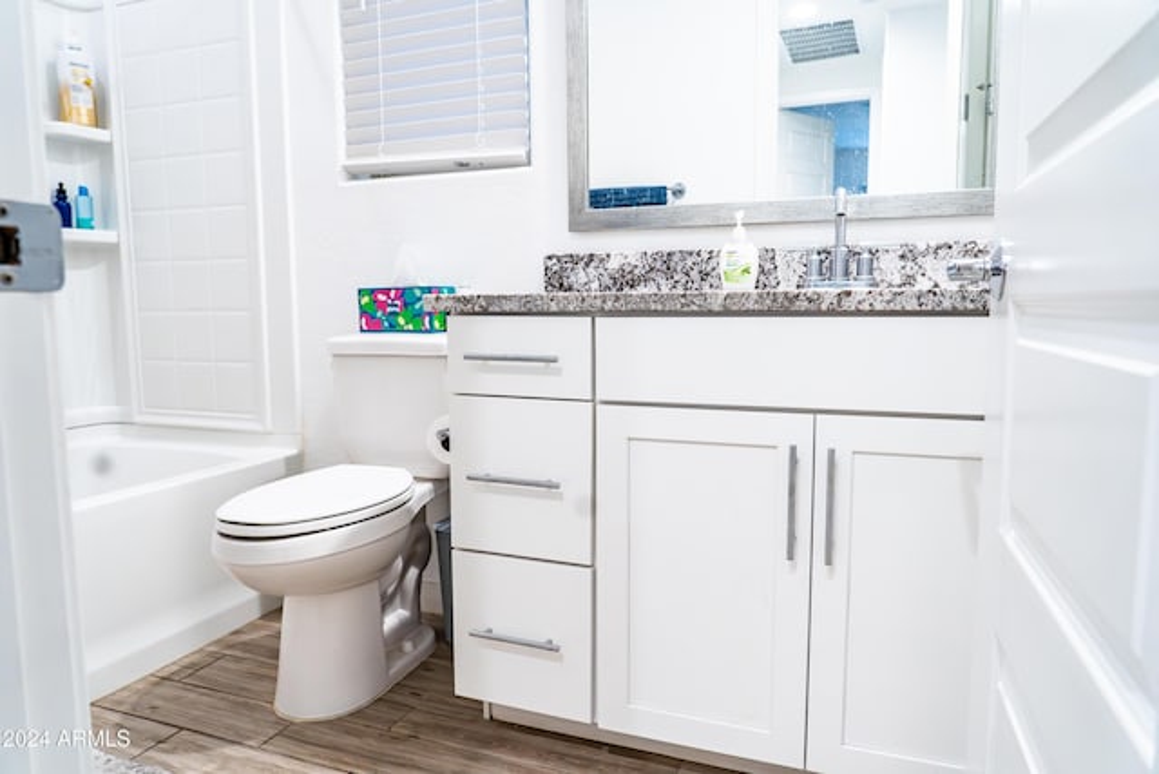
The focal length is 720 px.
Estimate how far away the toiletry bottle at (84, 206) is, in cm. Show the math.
Edge pixels: (83, 184), (85, 229)
Real size ≈ 14.8 cm
Size in pixels = √((85 - 83)² + (229 - 184)²) = 45 px
Distance = focal length · real size / size in pixels = 720 · 14.8 / 45 = 236.8 cm
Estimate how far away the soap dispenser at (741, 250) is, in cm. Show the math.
Edge pixels: (739, 210), (738, 291)
Real size ≈ 17.8 cm
Size in pixels = √((739 - 738)² + (291 - 210)²) = 81 px
Distance = focal length · real size / size in pixels = 720 · 17.8 / 81 = 158.2 cm
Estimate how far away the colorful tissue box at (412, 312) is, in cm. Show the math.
Edge pixels: (357, 292), (455, 292)
Real size ≈ 27.1 cm
Size in pixels = 455 - 357 = 98 px
Distance = focal length · real size / size in pixels = 720 · 27.1 / 98 = 199.1 cm
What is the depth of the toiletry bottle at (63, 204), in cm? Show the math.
Edge pixels: (57, 183), (71, 227)
Real size ≈ 14.9 cm
Size in pixels = √((71 - 57)² + (227 - 183)²) = 46 px
Distance = focal length · real size / size in pixels = 720 · 14.9 / 46 = 233.2 cm
